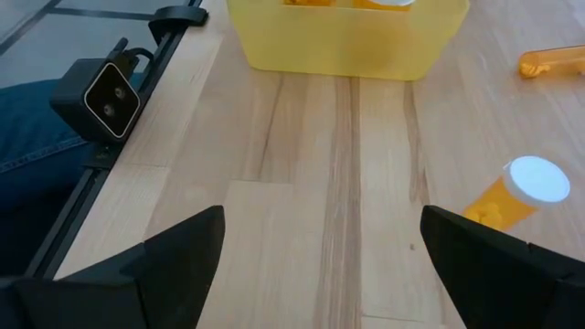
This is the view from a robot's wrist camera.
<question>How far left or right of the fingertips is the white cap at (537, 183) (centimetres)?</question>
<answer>Maybe 10.6 centimetres to the right.</answer>
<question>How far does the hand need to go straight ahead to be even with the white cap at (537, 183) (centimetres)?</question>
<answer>3.3 centimetres along the approach axis.</answer>
